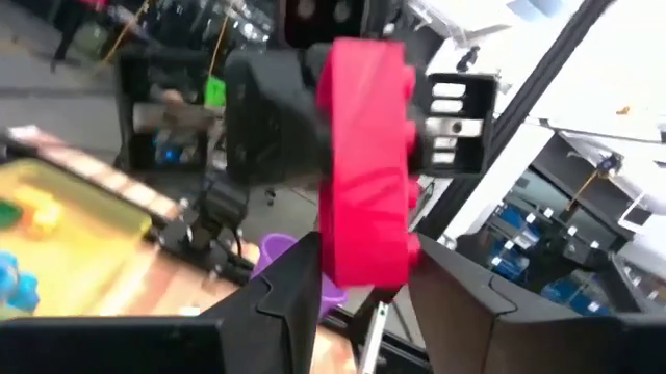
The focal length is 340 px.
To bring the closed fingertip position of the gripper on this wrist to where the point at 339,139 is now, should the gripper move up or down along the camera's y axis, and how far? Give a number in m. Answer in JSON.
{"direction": "up", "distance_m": 0.032}

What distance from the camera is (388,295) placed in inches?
26.56

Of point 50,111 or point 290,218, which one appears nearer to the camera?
point 50,111

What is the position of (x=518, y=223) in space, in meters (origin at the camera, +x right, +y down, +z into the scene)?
(2.320, 0.425, 4.238)

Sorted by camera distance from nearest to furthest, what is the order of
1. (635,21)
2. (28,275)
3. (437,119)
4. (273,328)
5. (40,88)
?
(273,328), (437,119), (28,275), (635,21), (40,88)

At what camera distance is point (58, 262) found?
0.438m

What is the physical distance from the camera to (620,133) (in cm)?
290.0

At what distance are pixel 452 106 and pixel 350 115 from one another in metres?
0.118

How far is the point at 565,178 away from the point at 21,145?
534.8 cm

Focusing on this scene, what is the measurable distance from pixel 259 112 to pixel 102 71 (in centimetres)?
523.7

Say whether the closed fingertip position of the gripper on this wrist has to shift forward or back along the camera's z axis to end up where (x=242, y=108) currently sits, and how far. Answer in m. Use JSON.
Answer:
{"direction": "forward", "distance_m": 0.032}

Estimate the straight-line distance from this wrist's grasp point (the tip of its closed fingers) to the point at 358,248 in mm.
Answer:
22

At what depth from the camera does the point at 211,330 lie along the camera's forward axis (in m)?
0.034

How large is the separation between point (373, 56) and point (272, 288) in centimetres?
6.4

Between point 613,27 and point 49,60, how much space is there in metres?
5.289

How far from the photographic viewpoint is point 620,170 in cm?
429.3

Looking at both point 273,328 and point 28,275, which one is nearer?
point 273,328

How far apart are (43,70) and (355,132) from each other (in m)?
4.398

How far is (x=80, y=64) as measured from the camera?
3964 mm

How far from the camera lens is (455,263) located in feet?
0.264

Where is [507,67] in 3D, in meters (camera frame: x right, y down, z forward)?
(2.010, -1.442, 3.909)

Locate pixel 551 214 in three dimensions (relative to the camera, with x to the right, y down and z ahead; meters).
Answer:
(2.835, 0.318, 4.396)

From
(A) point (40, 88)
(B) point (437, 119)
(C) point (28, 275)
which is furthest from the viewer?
(A) point (40, 88)

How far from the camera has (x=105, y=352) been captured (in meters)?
0.035

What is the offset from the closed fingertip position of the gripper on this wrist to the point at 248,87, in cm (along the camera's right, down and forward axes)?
(-4.6, -6.1, 3.0)

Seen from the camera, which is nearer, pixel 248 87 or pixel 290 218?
pixel 248 87

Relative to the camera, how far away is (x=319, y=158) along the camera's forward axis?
0.332 feet
